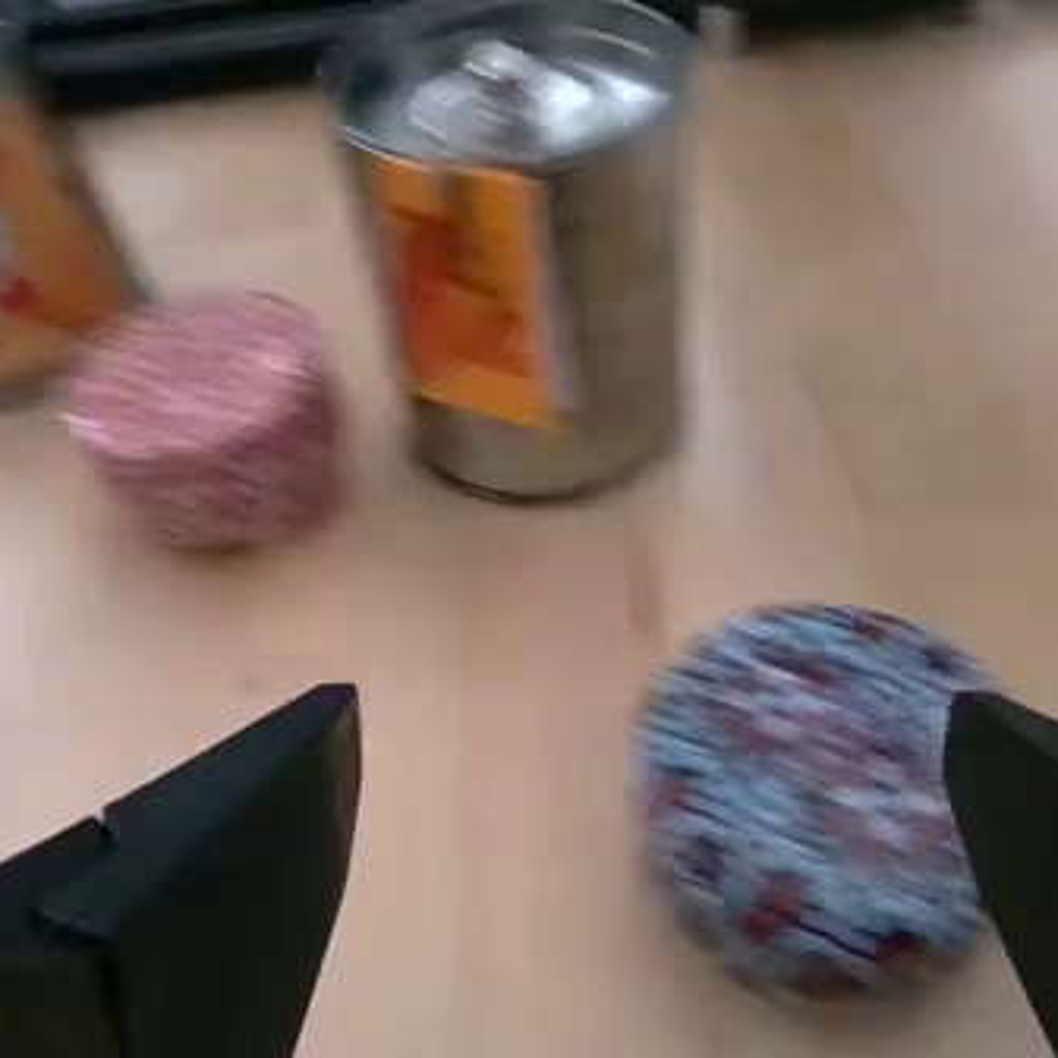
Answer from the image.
**For a robot that picked up the pink holder at pixel (212, 410), which way would it carry it to reach the small round purple-speckled holder at pixel (804, 785), left or right in the frame? Answer in JSON.**
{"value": "right"}

**On the screen, to get to the small round purple-speckled holder at pixel (804, 785), which vertical direction does the pink holder at pixel (212, 410) need to take? Answer in JSON.**
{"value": "down"}

**Is the width of the pink holder at pixel (212, 410) small enough for fingers that open to 0.08 meters? Answer in JSON.**
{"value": true}

**Does moving the small round purple-speckled holder at pixel (804, 785) to where the pink holder at pixel (212, 410) is mean moving it farther from the camera or closer to the camera? Answer in JSON.**
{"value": "farther"}

